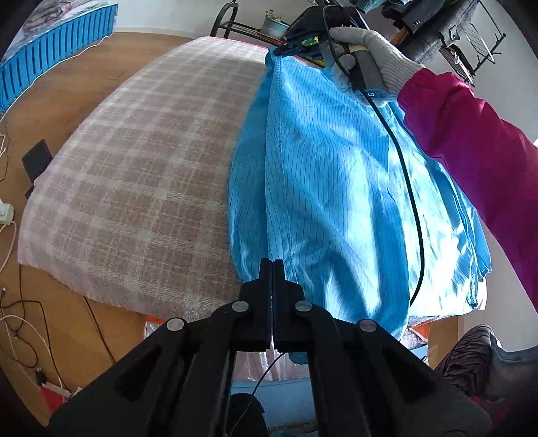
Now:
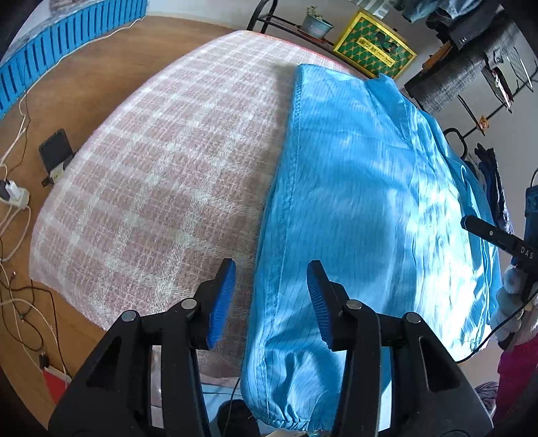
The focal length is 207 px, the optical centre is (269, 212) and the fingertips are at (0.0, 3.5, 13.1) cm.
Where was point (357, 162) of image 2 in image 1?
[324, 127]
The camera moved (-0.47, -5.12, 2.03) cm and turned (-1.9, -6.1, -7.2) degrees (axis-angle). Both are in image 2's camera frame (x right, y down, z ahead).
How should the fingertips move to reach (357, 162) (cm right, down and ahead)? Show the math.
Same point in image 1: (324, 127)
Lens distortion: small
Without the rotation = (324, 127) rotated by (1.9, 6.1, 7.2) degrees = (361, 125)
Shift in y = 125 - 162 = -37 px
Pixels from centre = 125 - 212 = -87 px
Depth = (focal length * move down - pixels from centre * move ahead) / shift = (207 * (-5.12) - (-87) * 2.03) / (-37) = (-1059.84 - (-176.61)) / (-37) = -883.23 / (-37) = 23.9 cm
Right of the camera: about 11.0 cm
Down from the camera: about -6.2 cm
From the fingertips = (right, down, depth) - fingertips = (11.0, -6.2, 23.9) - (0.0, 3.5, 13.1) = (11.0, -9.7, 10.8) cm
Between the fingers? no
